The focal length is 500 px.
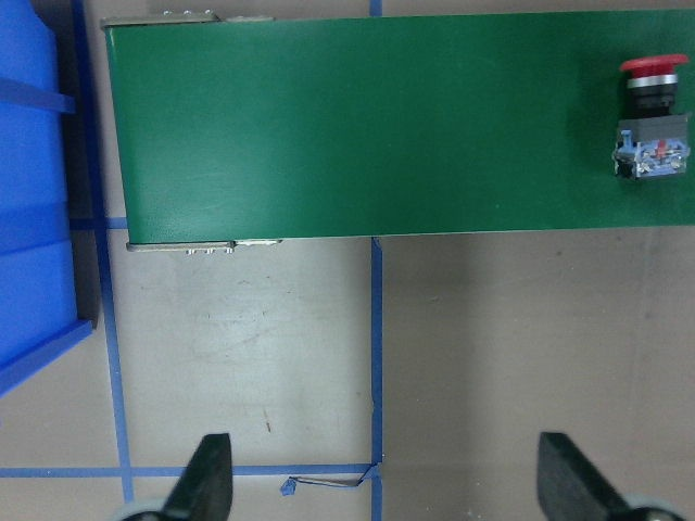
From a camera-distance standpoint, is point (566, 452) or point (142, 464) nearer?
point (566, 452)

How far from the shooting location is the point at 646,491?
0.490 metres

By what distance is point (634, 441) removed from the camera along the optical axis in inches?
18.91

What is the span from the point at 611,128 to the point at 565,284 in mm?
147

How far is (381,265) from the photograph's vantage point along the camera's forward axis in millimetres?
446

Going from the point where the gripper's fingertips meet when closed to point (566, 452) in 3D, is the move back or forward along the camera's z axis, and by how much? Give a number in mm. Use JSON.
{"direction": "back", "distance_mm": 29}

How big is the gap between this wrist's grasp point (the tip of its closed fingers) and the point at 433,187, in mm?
238

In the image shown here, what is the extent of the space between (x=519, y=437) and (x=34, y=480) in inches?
18.38

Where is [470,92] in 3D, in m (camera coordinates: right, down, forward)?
(0.084, -0.119, 0.353)

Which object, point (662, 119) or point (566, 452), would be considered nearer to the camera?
point (566, 452)

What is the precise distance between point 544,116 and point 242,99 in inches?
8.40

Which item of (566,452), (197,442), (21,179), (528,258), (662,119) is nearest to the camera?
(566,452)

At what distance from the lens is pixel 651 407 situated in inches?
18.66

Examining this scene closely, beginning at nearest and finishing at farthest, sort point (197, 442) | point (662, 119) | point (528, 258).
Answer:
point (662, 119) → point (528, 258) → point (197, 442)

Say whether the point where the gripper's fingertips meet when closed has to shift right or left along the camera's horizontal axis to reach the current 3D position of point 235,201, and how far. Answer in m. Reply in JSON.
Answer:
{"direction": "left", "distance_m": 0.096}

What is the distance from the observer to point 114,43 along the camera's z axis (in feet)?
1.122

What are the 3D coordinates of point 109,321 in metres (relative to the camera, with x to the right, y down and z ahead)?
(-0.217, 0.053, 0.453)

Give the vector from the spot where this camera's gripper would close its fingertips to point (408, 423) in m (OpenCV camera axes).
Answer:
(0.043, 0.095, 0.314)

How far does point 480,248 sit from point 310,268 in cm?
15.1

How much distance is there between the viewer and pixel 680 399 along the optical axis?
18.61 inches

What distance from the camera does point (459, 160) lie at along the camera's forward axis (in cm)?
36.2

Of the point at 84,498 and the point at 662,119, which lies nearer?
the point at 662,119

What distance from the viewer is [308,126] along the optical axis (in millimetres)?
356

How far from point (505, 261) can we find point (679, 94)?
177 mm

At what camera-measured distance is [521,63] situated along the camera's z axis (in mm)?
350

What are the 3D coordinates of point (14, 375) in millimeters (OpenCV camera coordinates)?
(-228, 76, 341)

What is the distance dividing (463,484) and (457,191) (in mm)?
295
